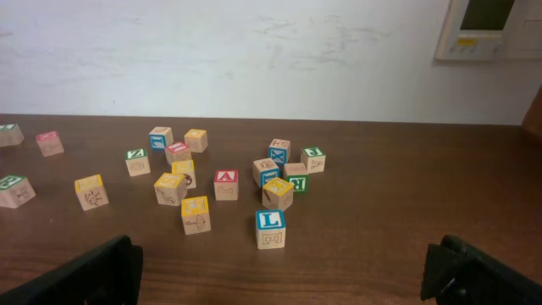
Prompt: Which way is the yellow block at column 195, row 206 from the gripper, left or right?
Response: Left

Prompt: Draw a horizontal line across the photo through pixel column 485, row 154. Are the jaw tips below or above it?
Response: Below

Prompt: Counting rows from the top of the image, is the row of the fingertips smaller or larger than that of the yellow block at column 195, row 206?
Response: Larger

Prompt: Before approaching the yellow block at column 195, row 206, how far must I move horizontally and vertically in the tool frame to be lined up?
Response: Left 8.7 cm and down 12.1 cm

